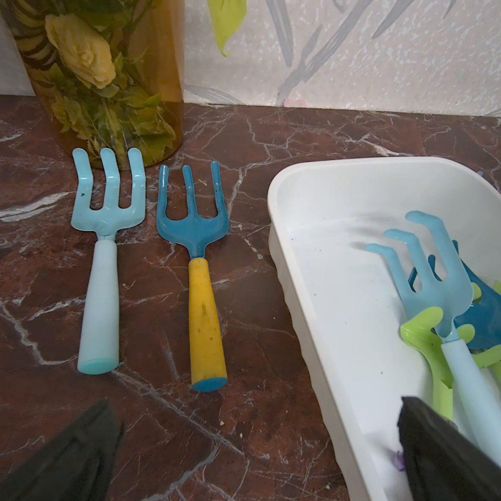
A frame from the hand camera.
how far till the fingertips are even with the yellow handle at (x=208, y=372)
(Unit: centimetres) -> around 7.8 cm
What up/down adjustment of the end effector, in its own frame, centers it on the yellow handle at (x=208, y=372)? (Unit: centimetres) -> down: 7.0 cm
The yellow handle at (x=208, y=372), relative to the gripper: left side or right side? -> left
